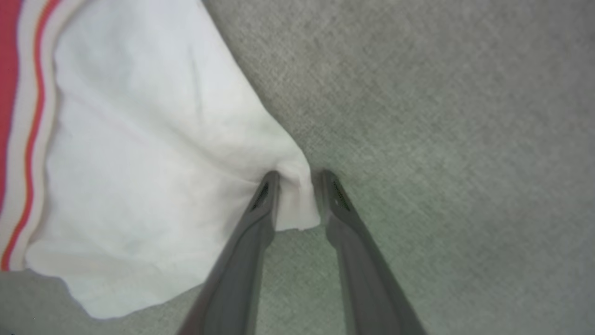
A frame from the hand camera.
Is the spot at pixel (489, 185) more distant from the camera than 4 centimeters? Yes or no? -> Yes
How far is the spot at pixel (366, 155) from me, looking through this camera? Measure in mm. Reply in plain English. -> The spot at pixel (366, 155) has a depth from the camera of 89 millimeters.
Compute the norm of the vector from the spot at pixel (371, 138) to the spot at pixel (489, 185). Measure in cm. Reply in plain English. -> The distance from the spot at pixel (371, 138) to the spot at pixel (489, 185) is 5.6 centimeters.
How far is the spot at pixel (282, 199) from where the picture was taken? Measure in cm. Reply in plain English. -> The spot at pixel (282, 199) sits 9.2 centimeters from the camera.
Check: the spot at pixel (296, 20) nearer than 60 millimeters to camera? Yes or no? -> No
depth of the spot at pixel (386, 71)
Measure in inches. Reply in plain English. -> In camera coordinates, the spot at pixel (386, 71) has a depth of 3.2 inches.
